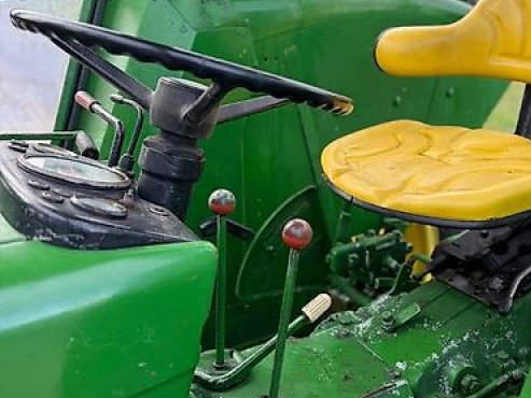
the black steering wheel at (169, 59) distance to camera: 154 cm.
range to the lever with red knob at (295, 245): 160 cm.
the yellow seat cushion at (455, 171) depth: 215 cm.
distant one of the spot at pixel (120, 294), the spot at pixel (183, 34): The spot at pixel (183, 34).
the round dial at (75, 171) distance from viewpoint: 161 cm.
